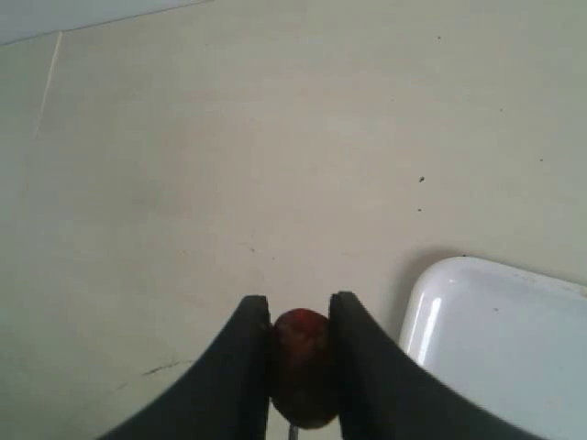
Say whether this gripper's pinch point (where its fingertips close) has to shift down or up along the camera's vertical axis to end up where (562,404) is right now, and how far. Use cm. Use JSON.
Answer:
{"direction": "down", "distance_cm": 6.4}

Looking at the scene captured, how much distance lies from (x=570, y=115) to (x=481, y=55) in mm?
64

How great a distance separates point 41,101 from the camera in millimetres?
652

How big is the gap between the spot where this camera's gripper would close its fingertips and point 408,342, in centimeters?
16.5

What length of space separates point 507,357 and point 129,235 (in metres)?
0.363

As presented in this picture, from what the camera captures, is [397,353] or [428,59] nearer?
[397,353]

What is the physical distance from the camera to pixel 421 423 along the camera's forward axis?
0.206 ft

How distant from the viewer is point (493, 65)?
0.273 meters

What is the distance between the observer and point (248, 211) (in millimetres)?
372

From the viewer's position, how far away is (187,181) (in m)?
0.426

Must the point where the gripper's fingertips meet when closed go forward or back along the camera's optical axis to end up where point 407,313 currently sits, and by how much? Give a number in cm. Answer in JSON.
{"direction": "forward", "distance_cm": 14.8}

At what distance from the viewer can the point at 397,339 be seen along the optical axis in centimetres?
27.5

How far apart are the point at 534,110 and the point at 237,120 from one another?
0.770 feet

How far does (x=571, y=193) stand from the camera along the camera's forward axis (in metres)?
0.236

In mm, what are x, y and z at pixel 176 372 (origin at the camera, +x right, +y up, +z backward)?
(-98, -146, -388)

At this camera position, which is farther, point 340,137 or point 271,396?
point 340,137

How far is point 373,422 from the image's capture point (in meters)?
0.066

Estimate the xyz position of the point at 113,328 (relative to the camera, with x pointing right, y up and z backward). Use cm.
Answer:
(-17.8, -12.6, -45.4)

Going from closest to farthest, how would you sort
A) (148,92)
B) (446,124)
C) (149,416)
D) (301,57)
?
1. (149,416)
2. (446,124)
3. (301,57)
4. (148,92)

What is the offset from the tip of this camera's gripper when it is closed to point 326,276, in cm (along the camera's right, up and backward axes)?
(2.3, -1.8, -19.5)

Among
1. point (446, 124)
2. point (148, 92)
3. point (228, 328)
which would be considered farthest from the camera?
point (148, 92)

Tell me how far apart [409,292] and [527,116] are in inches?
4.79

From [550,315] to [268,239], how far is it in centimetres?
19.5

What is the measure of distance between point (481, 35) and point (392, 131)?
0.255 ft

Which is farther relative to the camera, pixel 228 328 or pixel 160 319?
pixel 160 319

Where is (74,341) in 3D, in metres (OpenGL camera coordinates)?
(-0.234, -0.150, -0.491)

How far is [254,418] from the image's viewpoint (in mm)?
88
